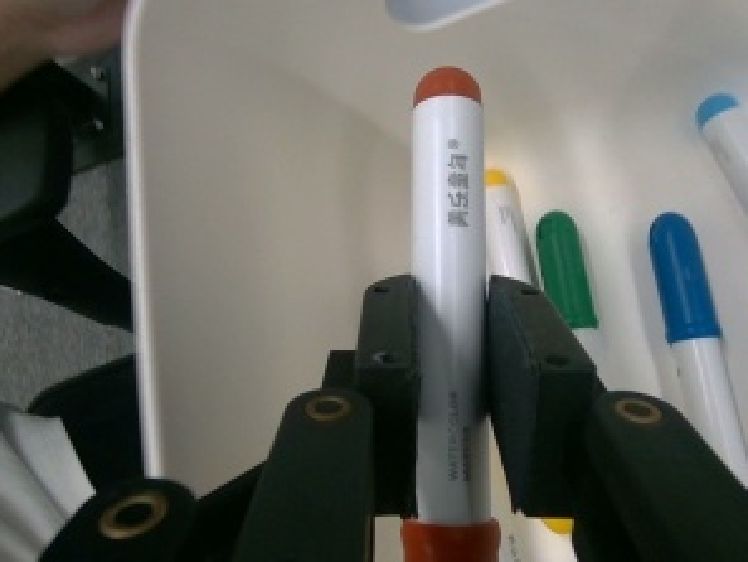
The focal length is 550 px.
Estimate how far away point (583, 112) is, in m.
0.209
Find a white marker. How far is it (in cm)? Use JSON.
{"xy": [449, 122], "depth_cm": 10.8}
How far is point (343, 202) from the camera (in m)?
0.188
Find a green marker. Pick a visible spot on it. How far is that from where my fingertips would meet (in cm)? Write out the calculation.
Where the fingertips would meet: pixel (438, 311), depth ≈ 11.2 cm
Green marker: pixel (562, 273), depth ≈ 20.3 cm
Ahead = object depth - fingertip depth = 20.3 - 11.2 = 9.1 cm
Right of the fingertips ≈ 5.3 cm
Down from the fingertips ≈ -0.9 cm
Total distance = sqrt(ahead^2 + right^2 + down^2) = sqrt(9.1^2 + 5.3^2 + (-0.9)^2) = 10.6 cm
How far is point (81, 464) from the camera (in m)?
0.346
